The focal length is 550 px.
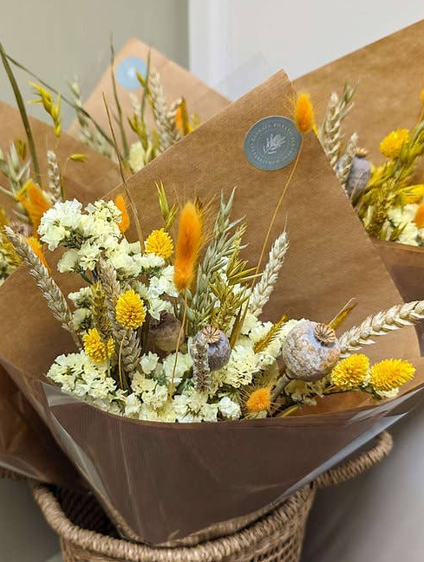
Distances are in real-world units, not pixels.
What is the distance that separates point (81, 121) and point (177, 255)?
0.41 meters

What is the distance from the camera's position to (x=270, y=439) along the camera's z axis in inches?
18.4

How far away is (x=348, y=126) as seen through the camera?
0.80 meters

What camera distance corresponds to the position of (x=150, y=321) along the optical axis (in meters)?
0.52

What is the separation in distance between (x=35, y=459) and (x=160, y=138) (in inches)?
17.7

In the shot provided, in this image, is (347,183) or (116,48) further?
(116,48)

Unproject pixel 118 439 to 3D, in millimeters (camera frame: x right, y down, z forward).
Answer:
(-80, 135, 463)

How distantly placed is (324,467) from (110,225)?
0.35 meters

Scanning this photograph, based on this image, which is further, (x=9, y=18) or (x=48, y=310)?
(x=9, y=18)

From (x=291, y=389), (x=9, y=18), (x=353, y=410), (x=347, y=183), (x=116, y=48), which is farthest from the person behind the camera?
(x=116, y=48)

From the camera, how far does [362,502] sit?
0.96 metres

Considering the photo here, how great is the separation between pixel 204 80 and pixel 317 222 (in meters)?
0.64

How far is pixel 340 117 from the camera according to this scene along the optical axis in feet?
2.16

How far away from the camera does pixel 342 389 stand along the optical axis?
0.50 meters

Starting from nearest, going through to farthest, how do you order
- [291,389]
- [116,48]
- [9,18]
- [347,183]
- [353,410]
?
[353,410] → [291,389] → [347,183] → [9,18] → [116,48]

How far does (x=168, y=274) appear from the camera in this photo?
19.0 inches

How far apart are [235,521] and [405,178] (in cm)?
44

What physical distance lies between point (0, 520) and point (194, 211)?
28.9 inches

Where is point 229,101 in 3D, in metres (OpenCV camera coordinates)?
(0.03, -0.27, 0.84)

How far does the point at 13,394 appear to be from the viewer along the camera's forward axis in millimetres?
620

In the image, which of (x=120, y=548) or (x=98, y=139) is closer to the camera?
(x=120, y=548)

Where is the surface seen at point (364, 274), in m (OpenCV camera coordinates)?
(0.16, -0.01, 0.57)

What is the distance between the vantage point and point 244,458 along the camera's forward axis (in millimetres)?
488
